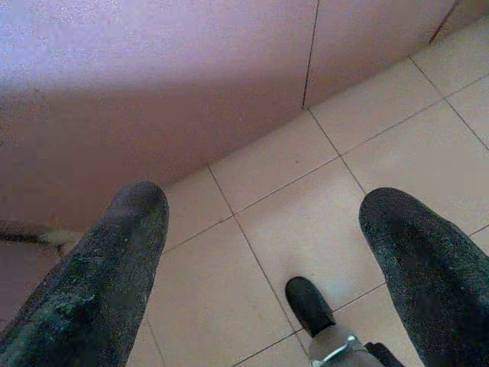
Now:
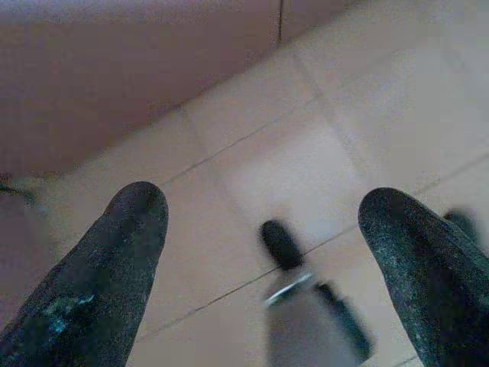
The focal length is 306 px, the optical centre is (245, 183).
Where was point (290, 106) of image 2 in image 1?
[312, 166]
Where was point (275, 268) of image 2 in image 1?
[300, 329]
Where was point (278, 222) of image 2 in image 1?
[302, 278]
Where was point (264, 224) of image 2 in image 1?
[289, 280]
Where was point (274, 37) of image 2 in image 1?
[298, 105]
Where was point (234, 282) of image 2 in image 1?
[260, 340]
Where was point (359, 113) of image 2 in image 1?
[377, 172]
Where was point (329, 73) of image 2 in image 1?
[347, 136]
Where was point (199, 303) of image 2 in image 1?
[222, 363]
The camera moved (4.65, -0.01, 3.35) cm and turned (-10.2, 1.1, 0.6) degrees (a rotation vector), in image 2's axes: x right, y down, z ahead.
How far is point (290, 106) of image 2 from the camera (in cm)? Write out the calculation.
Match in image 1: (312, 166)
Lens distortion: small
Corrected for the turn = (312, 166) rotated by (10.2, -1.1, -0.6) degrees = (307, 110)
Parallax in x = 307 - 290 = 17 px
Pixels from centre = 307 - 245 = 62 px
Depth = (focal length * move right - pixels from centre * move ahead) / parallax = (306 * 4.65 - 62 * 3.35) / 17 = (1422.9 - 207.7) / 17 = 1215.2 / 17 = 71.5 cm
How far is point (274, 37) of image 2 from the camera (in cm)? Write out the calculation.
Match in image 1: (298, 105)
Lens distortion: small
Corrected for the turn = (298, 105) rotated by (10.2, -1.1, -0.6) degrees = (294, 43)
Parallax in x = 294 - 274 = 20 px
Pixels from centre = 294 - 245 = 49 px
Depth = (focal length * move right - pixels from centre * move ahead) / parallax = (306 * 4.65 - 49 * 3.35) / 20 = (1422.9 - 164.15) / 20 = 1258.75 / 20 = 62.9 cm
